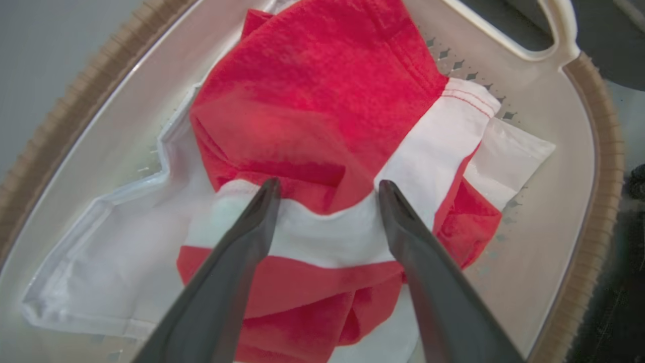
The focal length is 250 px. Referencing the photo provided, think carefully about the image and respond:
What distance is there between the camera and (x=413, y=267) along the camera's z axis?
2.92 inches

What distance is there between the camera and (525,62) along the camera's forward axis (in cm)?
13.9

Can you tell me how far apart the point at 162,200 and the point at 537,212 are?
23.0 cm

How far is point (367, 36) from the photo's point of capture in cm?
14.4

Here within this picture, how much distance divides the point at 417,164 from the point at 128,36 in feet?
0.48

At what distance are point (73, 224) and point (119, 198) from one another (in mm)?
22

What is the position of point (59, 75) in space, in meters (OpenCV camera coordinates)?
(-0.250, -0.092, 0.216)

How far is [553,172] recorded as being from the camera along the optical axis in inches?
5.74

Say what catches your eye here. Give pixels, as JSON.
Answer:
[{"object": "basket", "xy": [607, 150]}]

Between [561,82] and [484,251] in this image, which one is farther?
[484,251]

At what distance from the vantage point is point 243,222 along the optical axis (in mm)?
80

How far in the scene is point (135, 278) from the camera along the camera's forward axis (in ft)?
0.46

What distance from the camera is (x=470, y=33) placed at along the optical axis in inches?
5.69

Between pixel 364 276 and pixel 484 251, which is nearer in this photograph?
pixel 364 276

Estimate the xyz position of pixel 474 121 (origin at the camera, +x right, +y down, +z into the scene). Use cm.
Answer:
(9.7, -3.2, 15.3)

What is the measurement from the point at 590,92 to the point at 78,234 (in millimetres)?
276

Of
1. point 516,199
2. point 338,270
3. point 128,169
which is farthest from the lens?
point 516,199

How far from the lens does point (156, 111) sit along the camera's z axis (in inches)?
4.96
